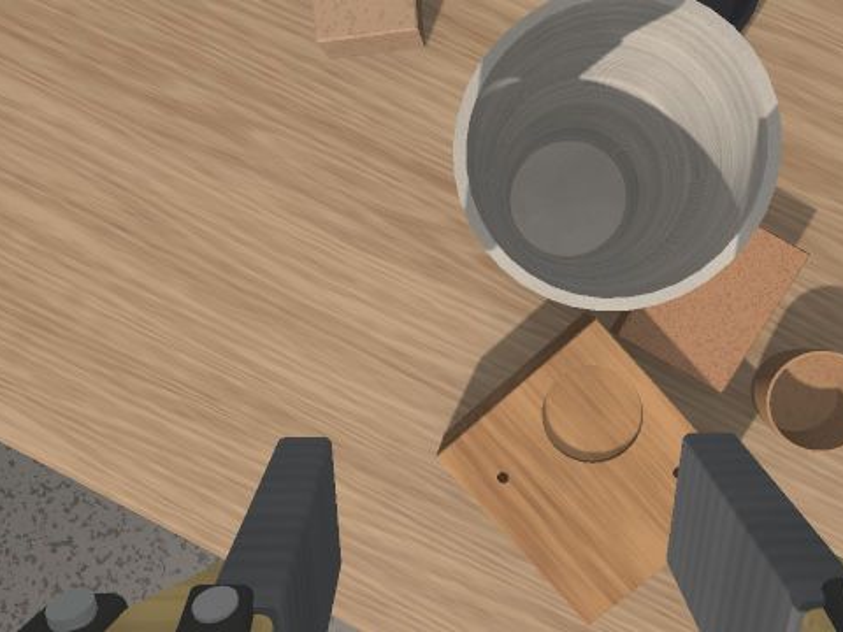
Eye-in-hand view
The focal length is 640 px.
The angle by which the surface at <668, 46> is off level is 84°.
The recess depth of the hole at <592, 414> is 0.3 cm.
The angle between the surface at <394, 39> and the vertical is 2°.
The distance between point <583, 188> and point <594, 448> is 10.2 cm.
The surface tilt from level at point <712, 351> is 0°.
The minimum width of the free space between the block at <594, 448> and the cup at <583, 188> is 1.7 cm.
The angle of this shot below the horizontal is 81°.
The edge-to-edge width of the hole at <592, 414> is 3.6 cm.
